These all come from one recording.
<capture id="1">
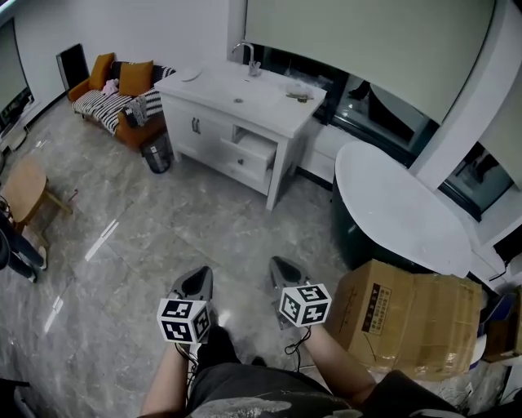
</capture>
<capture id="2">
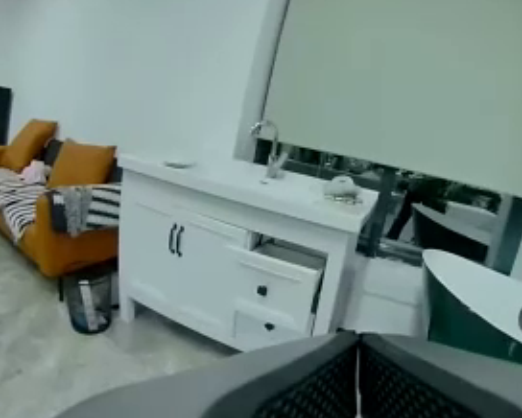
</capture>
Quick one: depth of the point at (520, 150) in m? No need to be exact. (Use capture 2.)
Estimated at 1.03 m.
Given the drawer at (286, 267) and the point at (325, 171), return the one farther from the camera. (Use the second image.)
I think the point at (325, 171).
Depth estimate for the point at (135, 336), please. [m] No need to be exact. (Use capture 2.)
Maybe 1.35 m.
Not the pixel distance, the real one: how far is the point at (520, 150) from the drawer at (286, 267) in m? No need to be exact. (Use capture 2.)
The distance is about 1.29 m.
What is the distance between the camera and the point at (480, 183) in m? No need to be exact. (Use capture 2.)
Approximately 1.15 m.
